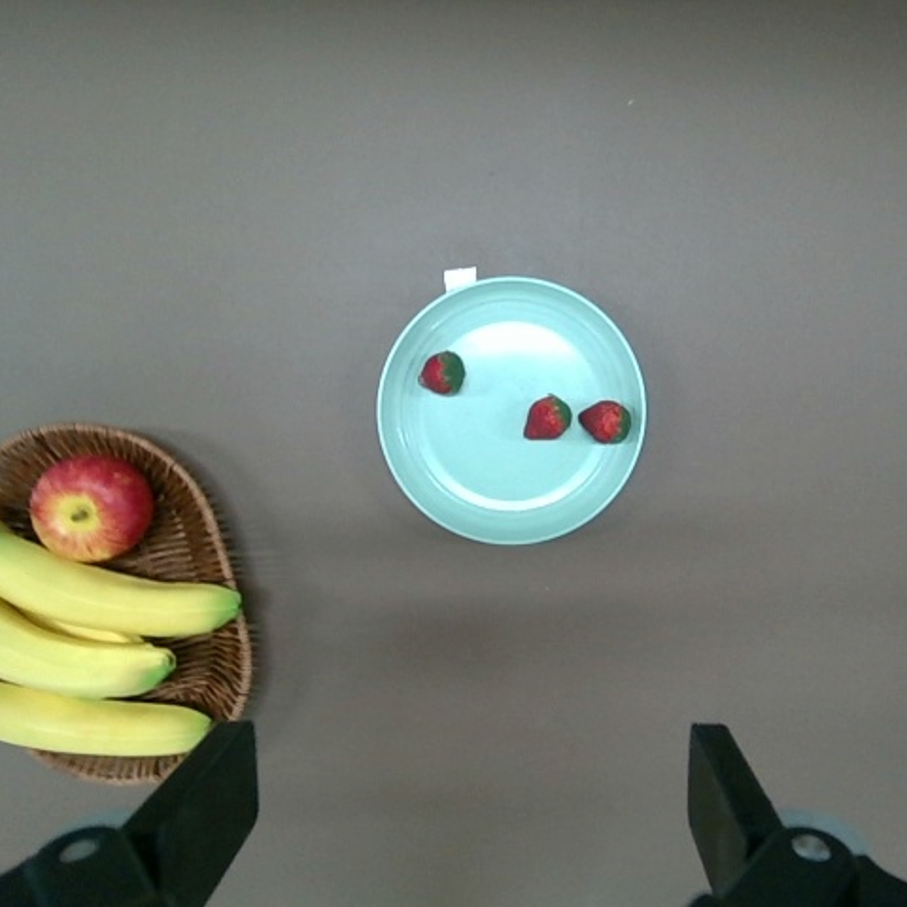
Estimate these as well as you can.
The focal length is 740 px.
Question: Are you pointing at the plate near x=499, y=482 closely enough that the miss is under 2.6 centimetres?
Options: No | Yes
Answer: Yes

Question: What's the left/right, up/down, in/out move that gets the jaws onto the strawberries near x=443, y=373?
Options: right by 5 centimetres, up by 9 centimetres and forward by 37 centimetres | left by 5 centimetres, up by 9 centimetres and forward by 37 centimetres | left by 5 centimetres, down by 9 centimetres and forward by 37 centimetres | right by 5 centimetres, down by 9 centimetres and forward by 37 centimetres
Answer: left by 5 centimetres, up by 9 centimetres and forward by 37 centimetres

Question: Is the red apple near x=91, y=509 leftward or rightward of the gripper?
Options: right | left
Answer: left

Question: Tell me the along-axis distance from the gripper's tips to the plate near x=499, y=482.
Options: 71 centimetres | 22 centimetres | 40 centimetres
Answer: 40 centimetres

